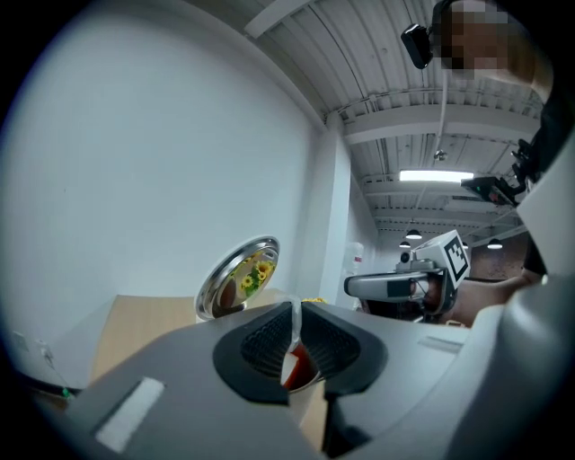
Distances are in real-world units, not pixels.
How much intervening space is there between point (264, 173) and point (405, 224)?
4.62m

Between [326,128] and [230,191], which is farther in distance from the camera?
[326,128]

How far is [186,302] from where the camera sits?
51.7cm

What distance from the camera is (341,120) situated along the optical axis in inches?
57.98

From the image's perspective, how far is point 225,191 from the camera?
727mm

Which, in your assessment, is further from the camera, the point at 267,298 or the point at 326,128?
the point at 326,128

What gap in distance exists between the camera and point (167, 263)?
1.684 ft

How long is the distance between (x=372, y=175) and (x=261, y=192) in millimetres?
2758

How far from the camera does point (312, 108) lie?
115.5cm

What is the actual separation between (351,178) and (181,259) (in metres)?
2.63

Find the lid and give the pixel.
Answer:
(238, 277)

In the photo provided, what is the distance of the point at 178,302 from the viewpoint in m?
0.49

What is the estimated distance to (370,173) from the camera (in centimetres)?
255.7

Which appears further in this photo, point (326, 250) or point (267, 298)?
point (326, 250)

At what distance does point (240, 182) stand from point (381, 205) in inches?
167.09

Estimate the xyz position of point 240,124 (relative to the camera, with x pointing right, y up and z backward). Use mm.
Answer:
(-320, 715, -733)

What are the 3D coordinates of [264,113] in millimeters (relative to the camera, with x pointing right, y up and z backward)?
(-189, 936, -861)

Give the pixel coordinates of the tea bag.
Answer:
[294,315]

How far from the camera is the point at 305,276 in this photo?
3.989ft
